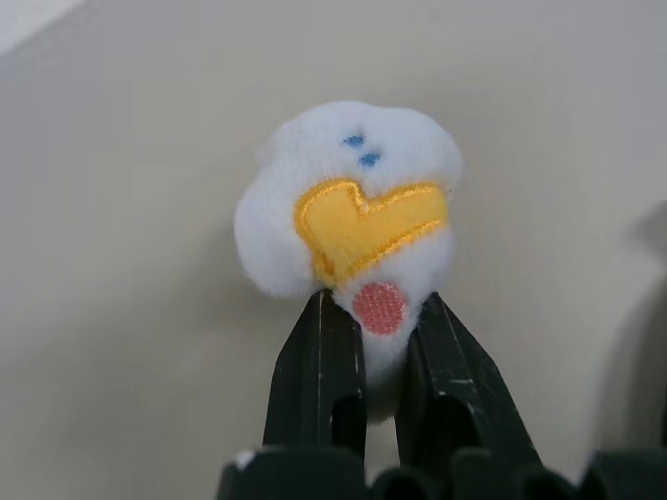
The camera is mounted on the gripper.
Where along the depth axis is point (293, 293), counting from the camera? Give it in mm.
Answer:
85 mm
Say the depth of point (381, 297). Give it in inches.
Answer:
2.8 in
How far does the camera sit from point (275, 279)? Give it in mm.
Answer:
85 mm
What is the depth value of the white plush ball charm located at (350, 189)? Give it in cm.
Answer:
8.2 cm
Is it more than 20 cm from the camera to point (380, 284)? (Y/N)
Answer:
N
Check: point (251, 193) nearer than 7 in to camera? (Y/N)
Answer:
Y
